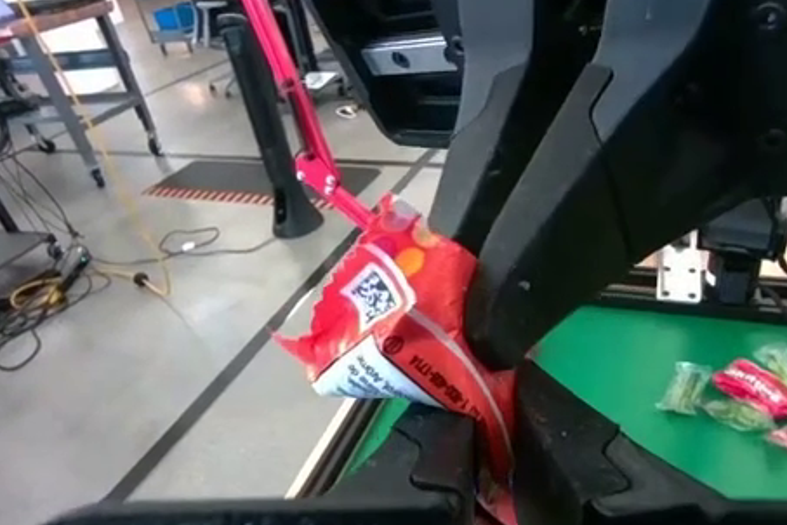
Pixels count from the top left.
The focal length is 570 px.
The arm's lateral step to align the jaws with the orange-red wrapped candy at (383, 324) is 0.02 metres left.
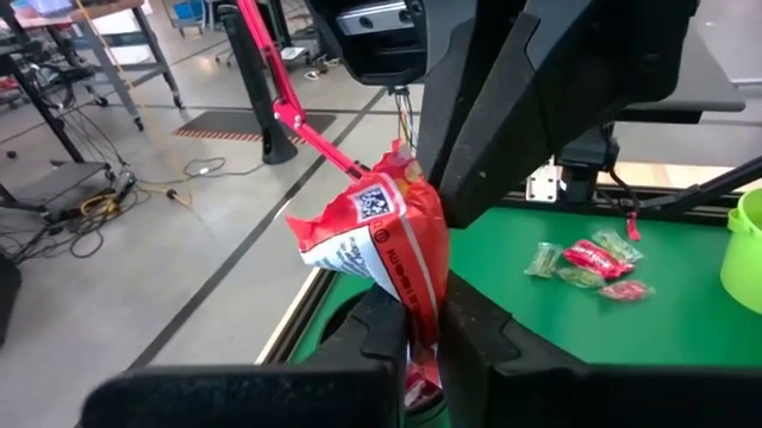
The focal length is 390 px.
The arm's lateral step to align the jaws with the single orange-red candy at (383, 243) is 0.01 metres left.
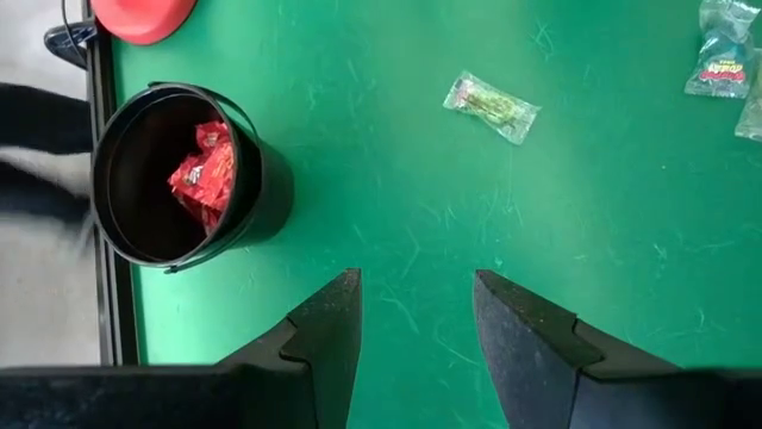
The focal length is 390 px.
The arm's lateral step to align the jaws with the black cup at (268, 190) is 0.11 metres left.
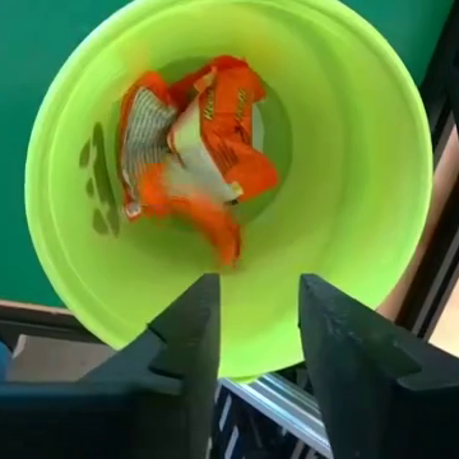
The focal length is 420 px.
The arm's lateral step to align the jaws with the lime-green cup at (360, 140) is 0.05 metres right.
